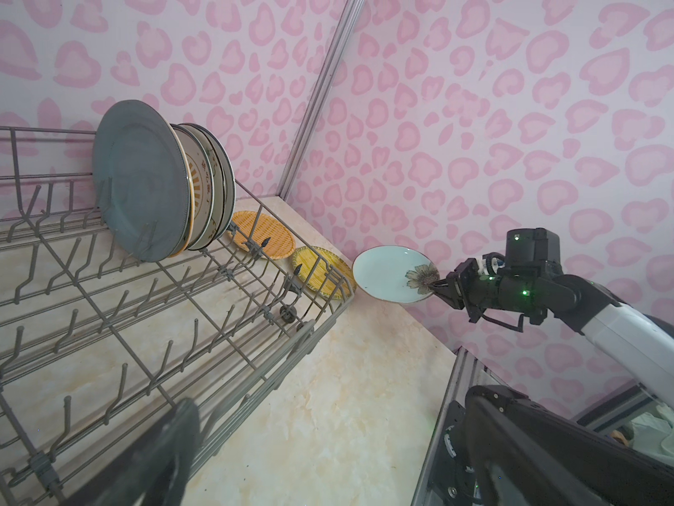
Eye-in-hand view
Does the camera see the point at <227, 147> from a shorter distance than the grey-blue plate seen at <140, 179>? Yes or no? no
